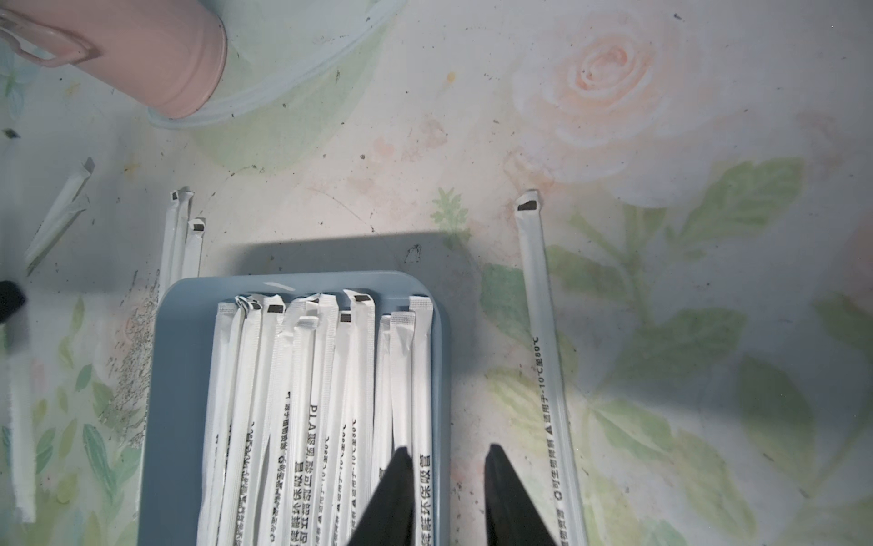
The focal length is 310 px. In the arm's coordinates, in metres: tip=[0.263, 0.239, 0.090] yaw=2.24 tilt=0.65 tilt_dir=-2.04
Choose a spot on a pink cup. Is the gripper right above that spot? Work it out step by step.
Pink cup: pixel (153, 46)
Spot straight below the gripper: (485, 397)
Gap right in the image ~ -0.223 m
Gap up in the image ~ 0.216 m
Image right, in the arm's axes = (cos(yaw), sin(yaw)) = (cos(2.24), sin(2.24)) = (-0.620, 0.784)
Image up, in the arm's axes = (-sin(yaw), cos(yaw)) = (-0.784, -0.620)
Move = gap right * image right + gap up * image up = -0.223 * (-0.620, 0.784) + 0.216 * (-0.784, -0.620) = (-0.031, -0.309) m
Target = tip + move = (0.263, 0.239) + (-0.031, -0.309) = (0.232, -0.070) m
Length of the move = sqrt((-0.031)**2 + (-0.309)**2) = 0.311 m
Lined up (within 0.02 m)? 0.311 >= 0.02, so no
